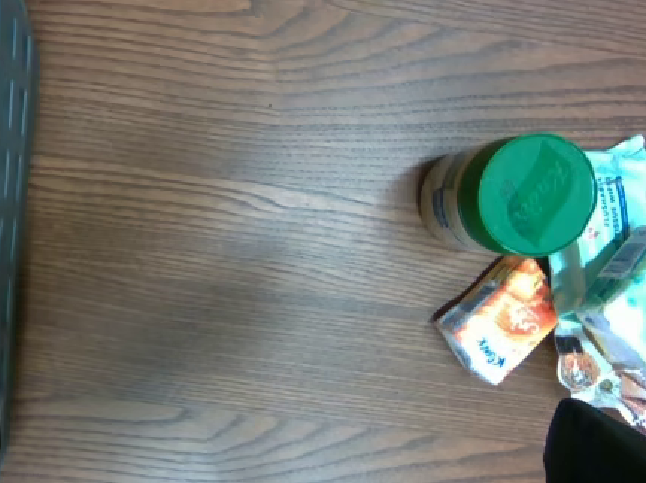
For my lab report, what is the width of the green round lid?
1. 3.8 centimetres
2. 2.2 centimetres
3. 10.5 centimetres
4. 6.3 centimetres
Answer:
4
